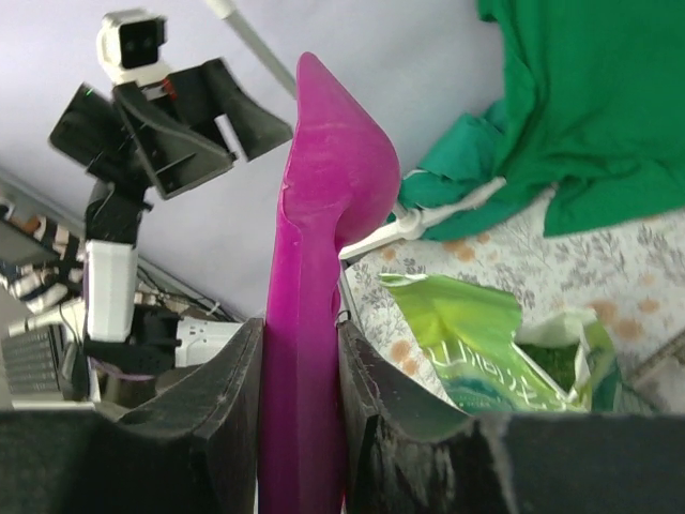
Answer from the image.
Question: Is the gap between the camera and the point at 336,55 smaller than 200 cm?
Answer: yes

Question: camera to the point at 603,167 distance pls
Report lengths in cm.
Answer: 72.5 cm

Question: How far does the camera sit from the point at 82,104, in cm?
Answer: 42.5 cm

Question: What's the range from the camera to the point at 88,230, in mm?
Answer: 494 mm

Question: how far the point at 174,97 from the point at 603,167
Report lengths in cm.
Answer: 62.6 cm

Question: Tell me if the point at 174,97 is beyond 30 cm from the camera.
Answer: yes

